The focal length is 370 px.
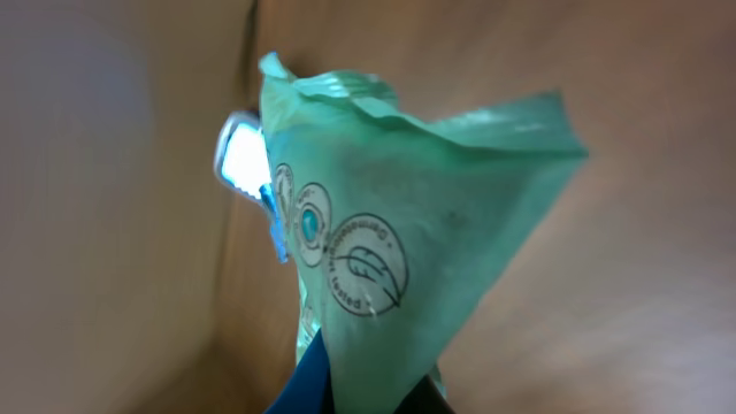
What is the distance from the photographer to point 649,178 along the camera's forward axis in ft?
0.895

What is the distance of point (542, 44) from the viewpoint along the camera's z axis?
277 millimetres

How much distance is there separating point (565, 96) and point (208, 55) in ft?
1.137

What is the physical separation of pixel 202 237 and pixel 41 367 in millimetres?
267

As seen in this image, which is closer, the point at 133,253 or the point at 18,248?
the point at 18,248

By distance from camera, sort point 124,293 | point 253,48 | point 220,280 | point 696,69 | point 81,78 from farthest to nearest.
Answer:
point 220,280, point 124,293, point 253,48, point 81,78, point 696,69

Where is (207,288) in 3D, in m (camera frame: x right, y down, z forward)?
(-0.326, 0.171, 0.772)

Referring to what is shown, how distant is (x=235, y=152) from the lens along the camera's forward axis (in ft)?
1.350

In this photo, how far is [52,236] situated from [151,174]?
11.4cm

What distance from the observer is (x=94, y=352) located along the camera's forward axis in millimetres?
583

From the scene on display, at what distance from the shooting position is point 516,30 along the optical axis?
283 mm

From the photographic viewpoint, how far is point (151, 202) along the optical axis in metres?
0.471

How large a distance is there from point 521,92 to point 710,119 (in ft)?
0.392

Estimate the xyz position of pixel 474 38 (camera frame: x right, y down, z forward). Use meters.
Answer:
(0.089, -0.136, 0.303)

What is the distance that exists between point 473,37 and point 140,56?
29.3 cm

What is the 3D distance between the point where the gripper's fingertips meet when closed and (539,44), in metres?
0.274

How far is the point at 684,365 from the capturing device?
31.4 centimetres

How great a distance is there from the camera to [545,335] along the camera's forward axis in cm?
38.3

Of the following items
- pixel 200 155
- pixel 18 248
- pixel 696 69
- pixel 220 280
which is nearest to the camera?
pixel 696 69

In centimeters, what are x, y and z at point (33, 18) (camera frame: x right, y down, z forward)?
(-22.8, -12.9, 25.6)

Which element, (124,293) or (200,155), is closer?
(200,155)

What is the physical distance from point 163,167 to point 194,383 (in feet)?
2.453

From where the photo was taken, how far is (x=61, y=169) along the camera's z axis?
1.124 feet

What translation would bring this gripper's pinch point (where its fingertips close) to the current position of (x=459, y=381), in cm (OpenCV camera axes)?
(12.6, 19.8, 39.7)

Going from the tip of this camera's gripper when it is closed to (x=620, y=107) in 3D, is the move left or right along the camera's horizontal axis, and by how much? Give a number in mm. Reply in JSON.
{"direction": "right", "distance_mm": 183}

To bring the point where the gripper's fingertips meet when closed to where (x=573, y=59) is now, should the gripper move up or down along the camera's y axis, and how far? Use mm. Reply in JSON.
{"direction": "up", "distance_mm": 142}

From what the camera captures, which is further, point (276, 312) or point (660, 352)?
point (276, 312)
